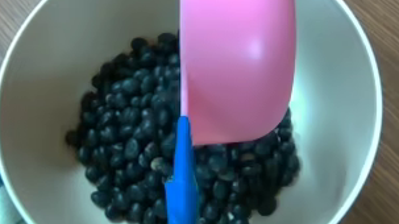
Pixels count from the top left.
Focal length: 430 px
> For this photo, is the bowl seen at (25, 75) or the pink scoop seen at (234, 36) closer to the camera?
The pink scoop.
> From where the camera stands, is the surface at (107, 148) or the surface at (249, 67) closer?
The surface at (249, 67).
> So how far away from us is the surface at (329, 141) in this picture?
8.3 in.
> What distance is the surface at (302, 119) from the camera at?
9.3 in.
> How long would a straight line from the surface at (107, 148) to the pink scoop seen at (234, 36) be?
5.0 in.
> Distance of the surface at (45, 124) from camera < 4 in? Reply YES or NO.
NO.
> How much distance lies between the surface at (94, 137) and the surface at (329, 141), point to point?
4.9 in.
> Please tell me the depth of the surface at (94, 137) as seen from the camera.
9.2 in.
